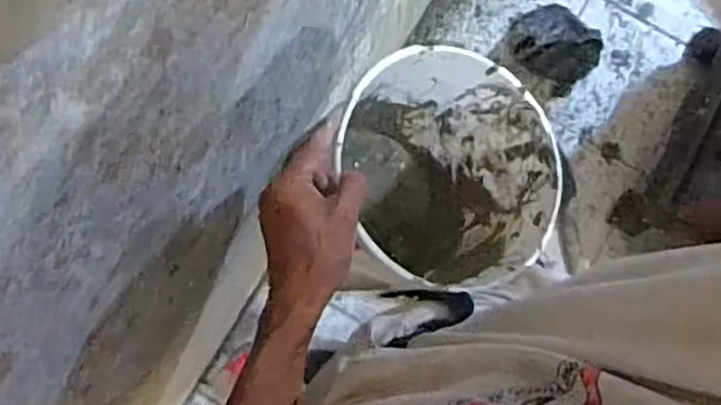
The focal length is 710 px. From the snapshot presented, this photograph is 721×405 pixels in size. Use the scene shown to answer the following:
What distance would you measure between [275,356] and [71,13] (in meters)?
0.28

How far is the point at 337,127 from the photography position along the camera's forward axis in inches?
23.49

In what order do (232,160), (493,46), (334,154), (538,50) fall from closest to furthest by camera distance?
(334,154)
(232,160)
(538,50)
(493,46)

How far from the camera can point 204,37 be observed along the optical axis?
526mm

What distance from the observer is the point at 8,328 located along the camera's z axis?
1.605 feet

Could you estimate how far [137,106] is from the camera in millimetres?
483

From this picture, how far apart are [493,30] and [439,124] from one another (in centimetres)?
91.7

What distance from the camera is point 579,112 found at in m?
1.60

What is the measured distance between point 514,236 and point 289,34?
12.12 inches

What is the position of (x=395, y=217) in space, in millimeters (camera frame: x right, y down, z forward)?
(45, 19, 903)

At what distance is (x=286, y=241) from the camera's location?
1.798 feet

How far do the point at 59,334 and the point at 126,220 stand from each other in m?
0.11

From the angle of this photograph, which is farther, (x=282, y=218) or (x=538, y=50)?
(x=538, y=50)

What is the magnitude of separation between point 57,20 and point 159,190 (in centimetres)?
27.6

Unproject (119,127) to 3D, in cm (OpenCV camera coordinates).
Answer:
(-16.1, -5.0, 47.6)

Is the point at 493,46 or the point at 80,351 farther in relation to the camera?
the point at 493,46

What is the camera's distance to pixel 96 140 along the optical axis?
1.496 ft

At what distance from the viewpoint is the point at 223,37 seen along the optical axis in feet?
1.84

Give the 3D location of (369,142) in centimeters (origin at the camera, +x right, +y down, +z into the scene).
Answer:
(1.1, -7.3, 86.3)

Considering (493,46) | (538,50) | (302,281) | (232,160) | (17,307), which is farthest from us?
(493,46)

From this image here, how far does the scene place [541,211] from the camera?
70.9 centimetres

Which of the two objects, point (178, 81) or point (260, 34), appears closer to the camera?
point (178, 81)

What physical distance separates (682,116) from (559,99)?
0.28 metres
